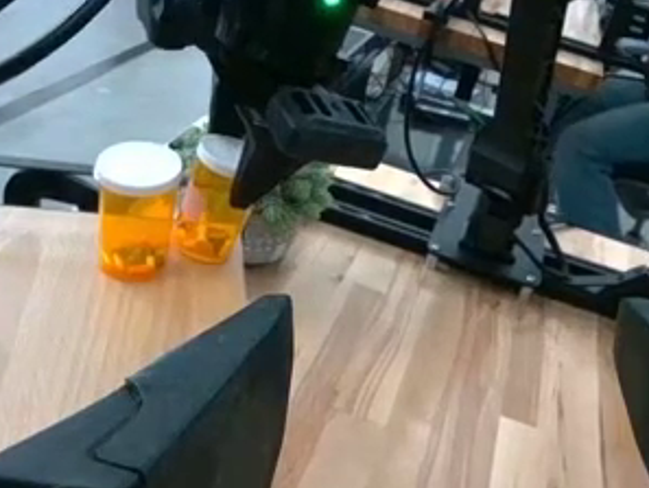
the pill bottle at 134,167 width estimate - 4 centimeters.
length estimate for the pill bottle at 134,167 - 8 centimeters.
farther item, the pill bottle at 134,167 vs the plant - The plant.
